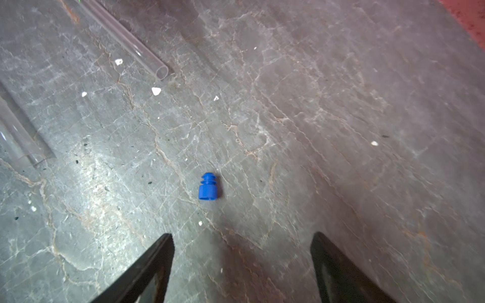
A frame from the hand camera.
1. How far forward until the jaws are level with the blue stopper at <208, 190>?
The blue stopper at <208, 190> is 4.8cm ahead.
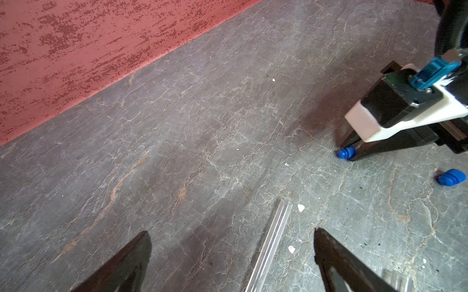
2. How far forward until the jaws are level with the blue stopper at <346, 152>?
The blue stopper at <346, 152> is 14.4cm ahead.
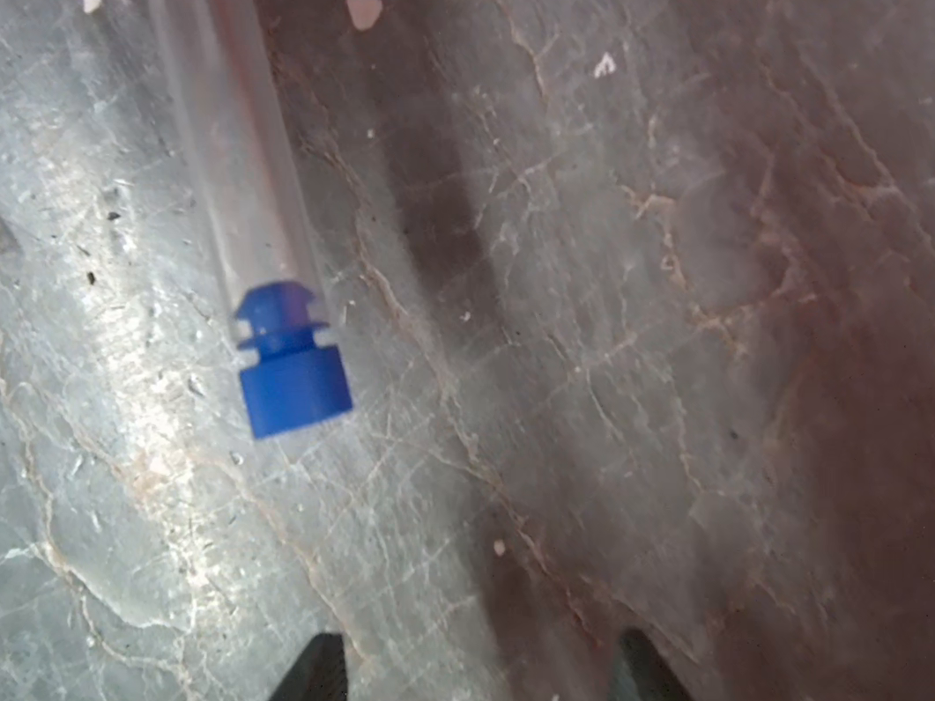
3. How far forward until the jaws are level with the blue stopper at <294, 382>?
The blue stopper at <294, 382> is 1.0cm ahead.
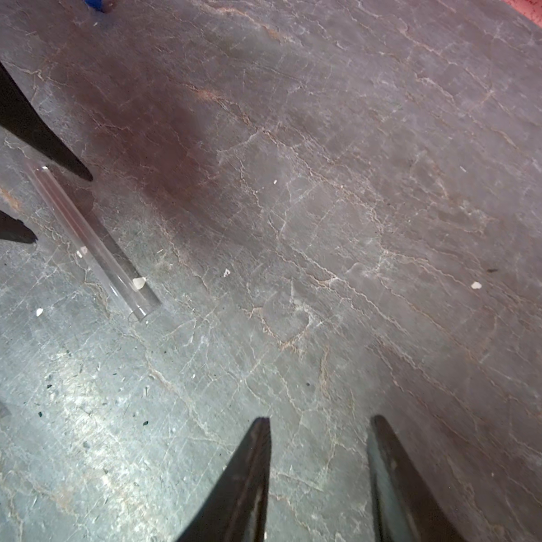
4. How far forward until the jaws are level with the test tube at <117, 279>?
The test tube at <117, 279> is 12.2cm ahead.
